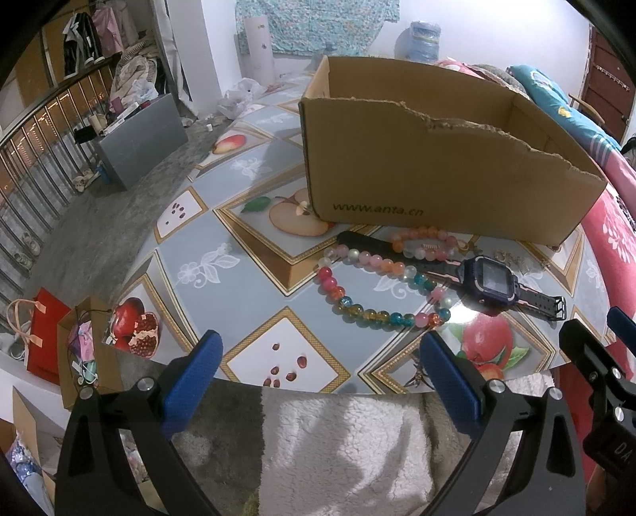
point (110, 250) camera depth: 85 centimetres.
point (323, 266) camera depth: 18 centimetres.
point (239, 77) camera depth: 152 centimetres.
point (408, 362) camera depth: 15 centimetres.
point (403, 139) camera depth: 13 centimetres.
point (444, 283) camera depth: 18 centimetres.
